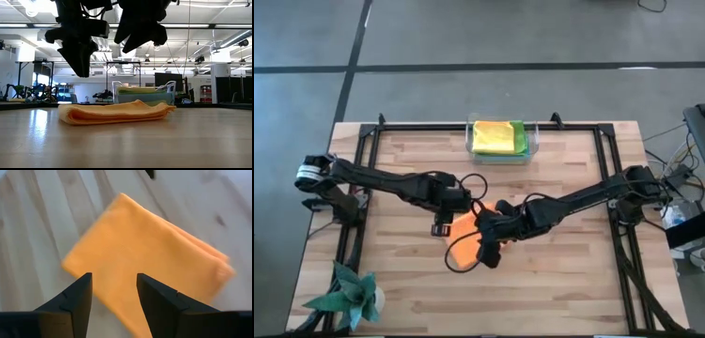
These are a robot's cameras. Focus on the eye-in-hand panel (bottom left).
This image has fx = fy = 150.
Do I correct left or right to get aligned with the orange towel seen at (131, 254)? Reply in plain English.
Answer: To reach the orange towel seen at (131, 254), the hand has to go right.
How much farther forward along the gripper's pointing direction is the orange towel seen at (131, 254) than the fingertips? Reply in plain English.
Answer: The remaining forward travel before the fingers are even with the orange towel seen at (131, 254) is 11.9 centimeters.
